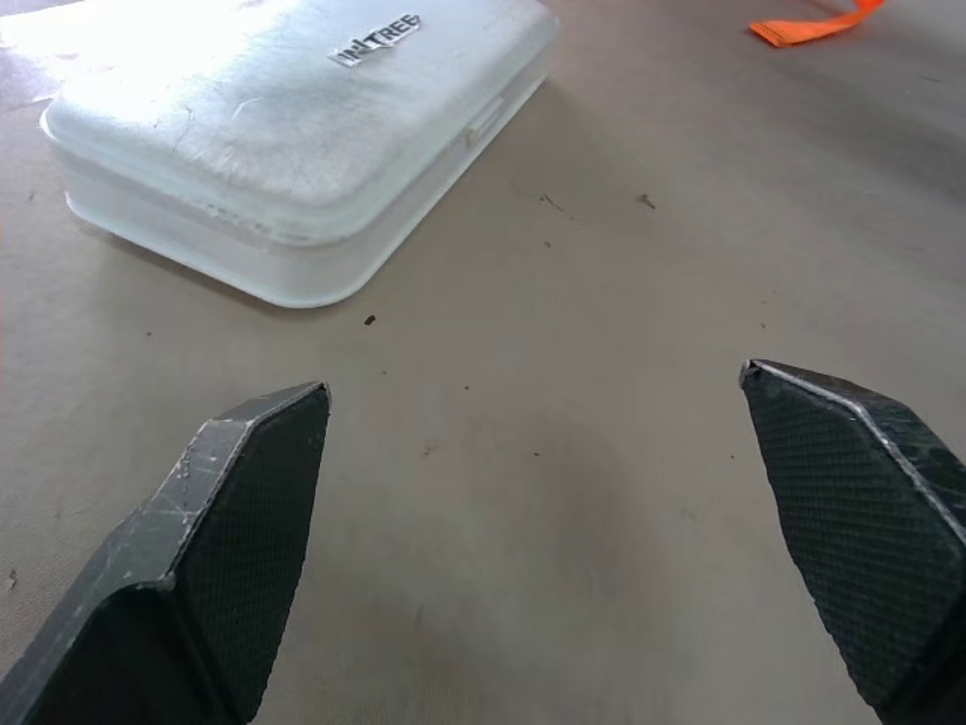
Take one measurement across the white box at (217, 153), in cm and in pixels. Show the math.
Actual size: about 12.1 cm
Opposite edges: (56, 153), (479, 153)
Size in pixels = 479 - 56 = 423 px
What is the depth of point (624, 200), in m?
0.217
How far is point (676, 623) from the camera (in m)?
0.120
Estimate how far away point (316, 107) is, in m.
0.151
